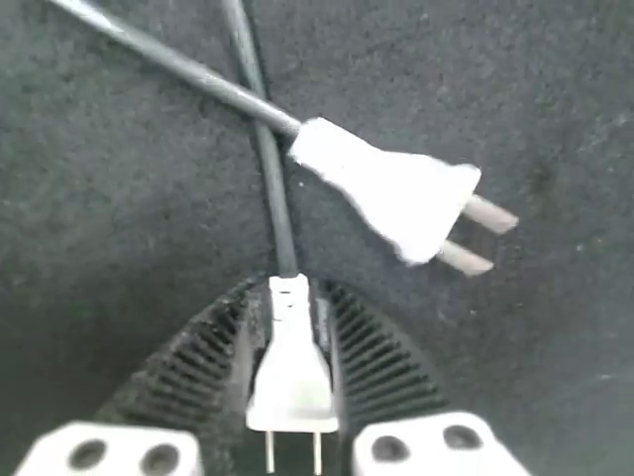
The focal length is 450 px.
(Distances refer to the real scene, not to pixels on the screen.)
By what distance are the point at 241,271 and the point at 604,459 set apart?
0.420 feet

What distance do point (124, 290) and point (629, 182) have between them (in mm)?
135

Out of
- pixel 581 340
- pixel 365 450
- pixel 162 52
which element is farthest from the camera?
pixel 581 340

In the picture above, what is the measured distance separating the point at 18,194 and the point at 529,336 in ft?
0.460

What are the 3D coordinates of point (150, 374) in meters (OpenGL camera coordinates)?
(-0.033, -0.029, -0.092)

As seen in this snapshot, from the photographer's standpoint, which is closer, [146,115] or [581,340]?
[146,115]

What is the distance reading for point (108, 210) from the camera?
0.371 ft

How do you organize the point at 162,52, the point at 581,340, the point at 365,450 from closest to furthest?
1. the point at 365,450
2. the point at 162,52
3. the point at 581,340

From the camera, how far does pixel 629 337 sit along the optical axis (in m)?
0.129

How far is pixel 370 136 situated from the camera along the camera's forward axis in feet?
0.367

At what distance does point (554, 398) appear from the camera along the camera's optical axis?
133 millimetres

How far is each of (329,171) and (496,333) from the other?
0.218 feet

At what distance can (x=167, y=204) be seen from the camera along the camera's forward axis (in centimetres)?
11.4

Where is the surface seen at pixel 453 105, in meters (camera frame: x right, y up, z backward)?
(0.035, 0.031, -0.110)

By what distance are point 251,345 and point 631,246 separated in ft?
0.344

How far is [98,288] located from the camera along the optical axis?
118 mm

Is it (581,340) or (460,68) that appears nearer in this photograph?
(460,68)

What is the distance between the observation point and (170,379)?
0.091 m

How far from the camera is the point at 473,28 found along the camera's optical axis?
105 millimetres

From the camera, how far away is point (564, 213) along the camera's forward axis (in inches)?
4.69

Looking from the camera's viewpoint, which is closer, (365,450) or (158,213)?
(365,450)

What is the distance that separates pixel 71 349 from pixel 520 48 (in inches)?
5.40

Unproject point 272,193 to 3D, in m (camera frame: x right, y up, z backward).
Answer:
(-0.010, 0.009, -0.113)
